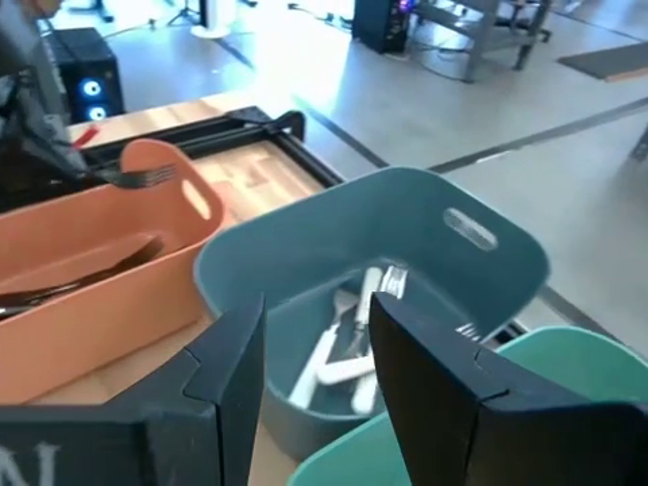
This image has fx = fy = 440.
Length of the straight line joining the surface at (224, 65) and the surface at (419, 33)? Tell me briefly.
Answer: approx 166 centimetres
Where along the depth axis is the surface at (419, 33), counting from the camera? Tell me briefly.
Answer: 365 centimetres from the camera.
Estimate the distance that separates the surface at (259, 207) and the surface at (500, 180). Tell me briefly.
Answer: About 197 centimetres apart.
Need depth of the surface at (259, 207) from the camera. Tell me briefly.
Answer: 58 centimetres.
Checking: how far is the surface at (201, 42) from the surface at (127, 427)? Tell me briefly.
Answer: roughly 377 centimetres
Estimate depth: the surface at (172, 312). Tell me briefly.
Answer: Roughly 39 centimetres.
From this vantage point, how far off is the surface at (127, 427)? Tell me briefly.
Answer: Roughly 3 centimetres.
